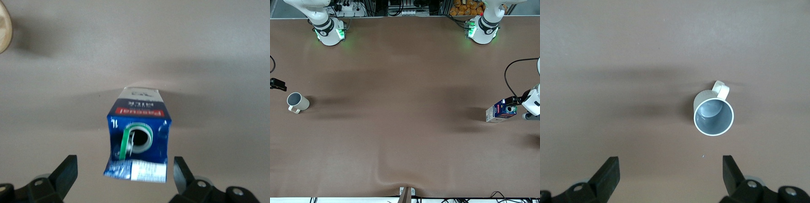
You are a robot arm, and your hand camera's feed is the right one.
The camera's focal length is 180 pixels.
[INFO] fingertip distance (the cup at (713,114)): 301 millimeters
